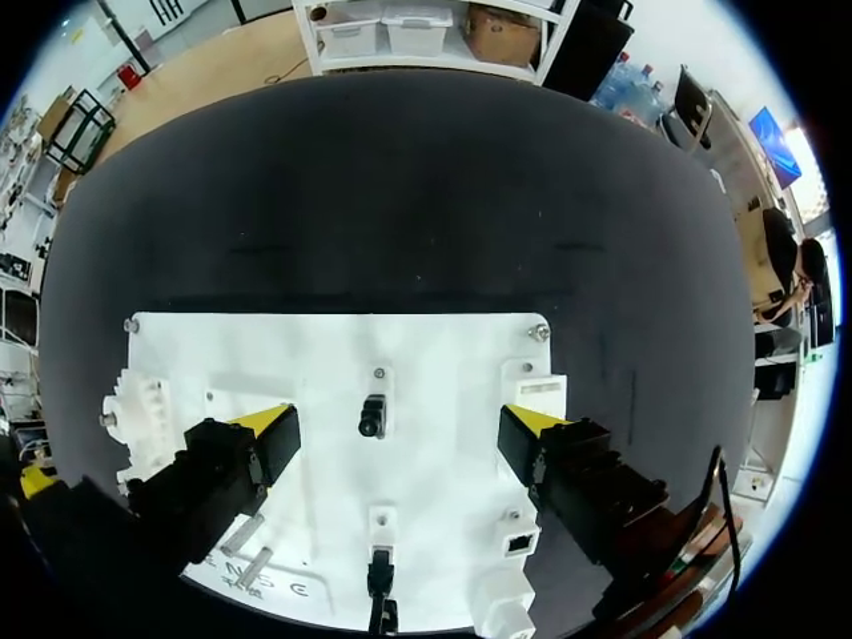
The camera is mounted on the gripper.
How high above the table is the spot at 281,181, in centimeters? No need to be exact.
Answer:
About 0 cm
